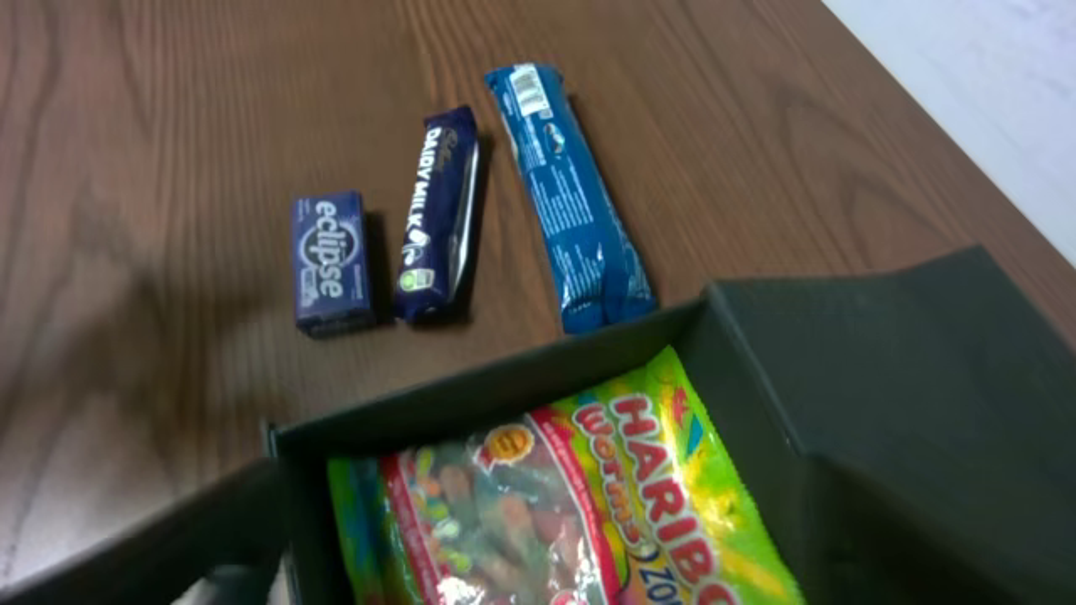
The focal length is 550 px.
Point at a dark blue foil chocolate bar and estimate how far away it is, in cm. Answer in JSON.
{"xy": [443, 195], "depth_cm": 31.0}
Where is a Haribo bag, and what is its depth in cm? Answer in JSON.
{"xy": [584, 506], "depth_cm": 23.5}
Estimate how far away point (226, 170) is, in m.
0.34
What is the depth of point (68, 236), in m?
0.31
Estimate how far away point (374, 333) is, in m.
0.29
